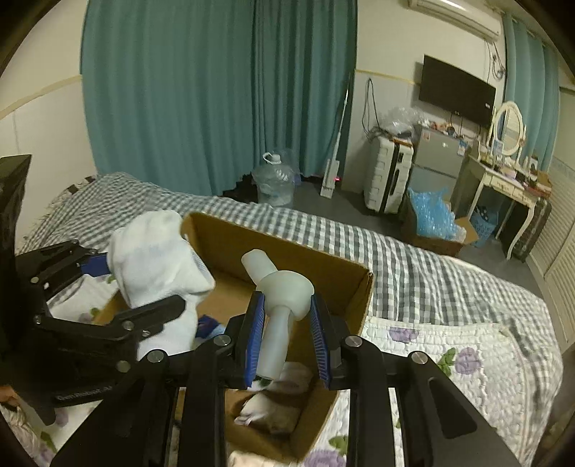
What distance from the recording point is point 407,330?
0.26 meters

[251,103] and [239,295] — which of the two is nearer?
[239,295]

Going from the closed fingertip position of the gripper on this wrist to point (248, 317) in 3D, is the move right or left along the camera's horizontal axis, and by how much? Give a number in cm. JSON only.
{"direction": "left", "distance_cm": 1.8}

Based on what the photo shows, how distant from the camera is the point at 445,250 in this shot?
1.17 metres

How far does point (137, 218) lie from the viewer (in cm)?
13.4

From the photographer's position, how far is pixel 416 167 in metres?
1.34

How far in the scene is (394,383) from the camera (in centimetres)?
6.3

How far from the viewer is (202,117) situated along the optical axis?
4.143 feet

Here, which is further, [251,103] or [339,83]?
[251,103]

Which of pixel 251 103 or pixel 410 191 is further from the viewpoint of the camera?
pixel 251 103

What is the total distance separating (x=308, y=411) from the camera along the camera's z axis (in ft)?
0.54

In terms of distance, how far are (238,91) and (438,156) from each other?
164.5 cm

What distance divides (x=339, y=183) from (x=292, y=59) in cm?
127.5

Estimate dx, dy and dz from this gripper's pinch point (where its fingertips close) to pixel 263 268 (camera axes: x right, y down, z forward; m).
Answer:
(-0.016, -0.019, 0.011)

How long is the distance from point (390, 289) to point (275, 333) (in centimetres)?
26.9

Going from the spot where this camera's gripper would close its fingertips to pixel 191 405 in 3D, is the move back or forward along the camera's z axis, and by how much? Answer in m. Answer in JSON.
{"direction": "back", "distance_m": 0.084}

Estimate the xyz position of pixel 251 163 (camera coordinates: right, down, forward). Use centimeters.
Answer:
(-35.3, -76.7, 209.4)

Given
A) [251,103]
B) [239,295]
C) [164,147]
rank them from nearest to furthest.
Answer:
[239,295]
[164,147]
[251,103]

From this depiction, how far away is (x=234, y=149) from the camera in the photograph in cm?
175.5

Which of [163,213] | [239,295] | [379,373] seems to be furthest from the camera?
[239,295]

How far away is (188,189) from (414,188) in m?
1.61

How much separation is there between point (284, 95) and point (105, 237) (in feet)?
6.28

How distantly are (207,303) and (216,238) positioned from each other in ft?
0.31

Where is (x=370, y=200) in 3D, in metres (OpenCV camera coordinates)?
(0.651, -0.315, 1.620)

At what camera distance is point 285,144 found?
2.00 metres

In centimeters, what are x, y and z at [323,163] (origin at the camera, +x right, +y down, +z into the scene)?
(35.3, -74.0, 202.9)

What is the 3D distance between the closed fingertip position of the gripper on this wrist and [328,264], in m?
0.10
